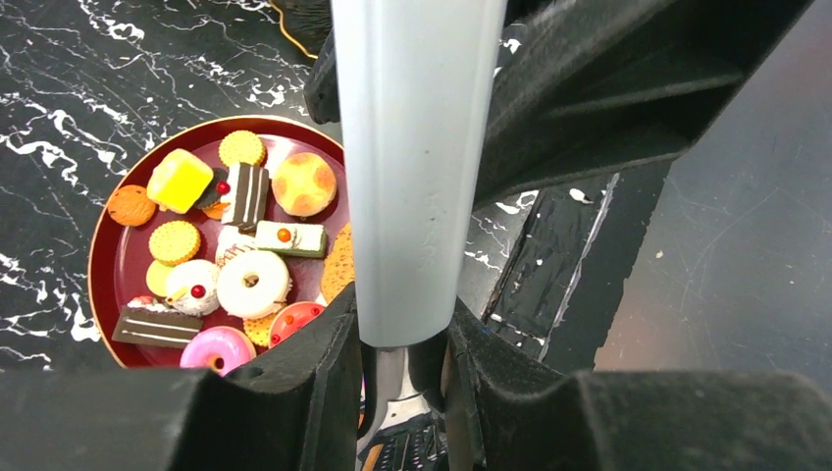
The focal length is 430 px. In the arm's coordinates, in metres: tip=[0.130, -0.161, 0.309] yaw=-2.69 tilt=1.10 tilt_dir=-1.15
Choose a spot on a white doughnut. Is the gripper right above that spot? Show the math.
White doughnut: pixel (252, 301)
Spot straight below the gripper: (401, 290)
Offset right in the picture ≈ -0.128 m
Offset up in the picture ≈ 0.015 m, after correcting for the viewing angle (in raw pixels, the point is below the landing spot)
Picture right, in the arm's axes = (cos(yaw), sin(yaw)) = (cos(-2.69), sin(-2.69)) = (-0.900, -0.436)
Picture up, in the arm's axes = (-sin(yaw), cos(yaw)) = (0.436, -0.900)
Move = offset right · picture right + offset up · picture up = -0.128 · (-0.900, -0.436) + 0.015 · (0.436, -0.900) = (0.122, 0.042) m
Target = tip + move = (0.130, -0.161) + (0.122, 0.042) = (0.252, -0.119) m
Length of the move = √(0.122² + 0.042²) = 0.129 m
Lined up (within 0.02 m)? 0.129 ≥ 0.02, so no
